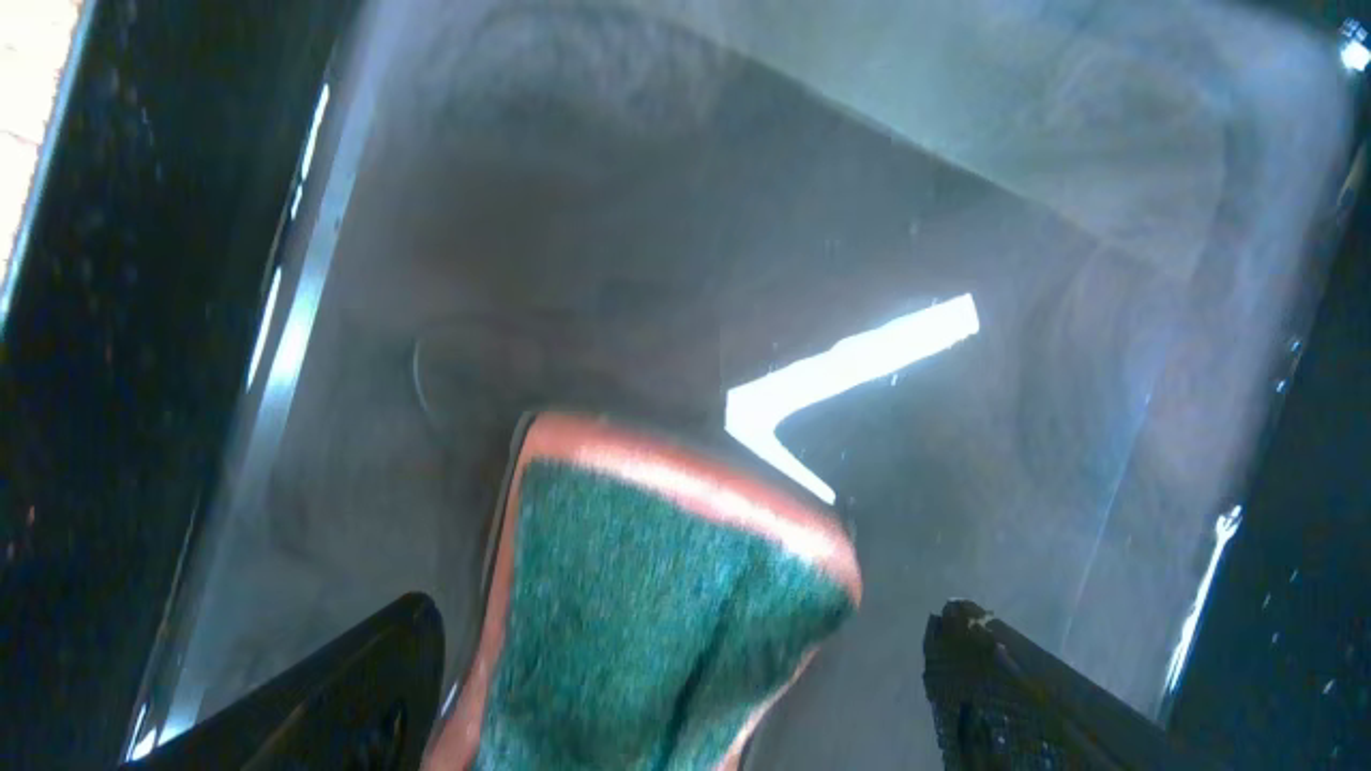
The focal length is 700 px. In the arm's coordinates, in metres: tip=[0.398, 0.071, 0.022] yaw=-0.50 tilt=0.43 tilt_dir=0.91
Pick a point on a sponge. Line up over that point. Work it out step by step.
Sponge: pixel (678, 579)
Where the gripper would land: (680, 633)
Offset right in the image ≈ 0.000 m
Offset up in the image ≈ 0.009 m
Image right, in the arm's axes = (cos(yaw), sin(yaw)) = (cos(-0.50), sin(-0.50)) = (0.878, -0.479)
Image up, in the arm's axes = (-sin(yaw), cos(yaw)) = (0.479, 0.878)
Move = offset right · image right + offset up · image up = 0.000 · (0.878, -0.479) + 0.009 · (0.479, 0.878) = (0.004, 0.008) m
New position = tip + move = (0.398, 0.071) + (0.004, 0.008) = (0.402, 0.079) m
Length of the move = √(0.004² + 0.008²) = 0.009 m
Lined up already (within 0.02 m)? 0.009 < 0.02, so yes
